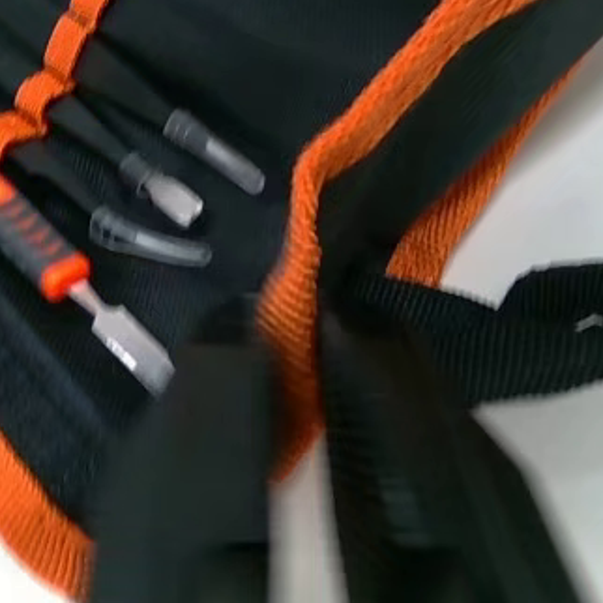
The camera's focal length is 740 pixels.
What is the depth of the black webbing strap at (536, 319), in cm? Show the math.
Real span: about 1.7 cm
Opposite edges: (533, 270), (542, 393)
Apparent span = sqrt((542 - 533)^2 + (393 - 270)^2) = 123 px
Depth = focal length * real span / apparent span = 740 * 1.7 / 123 = 10.2 cm
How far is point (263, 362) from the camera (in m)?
0.074
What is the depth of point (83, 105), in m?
0.164
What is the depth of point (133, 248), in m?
0.148
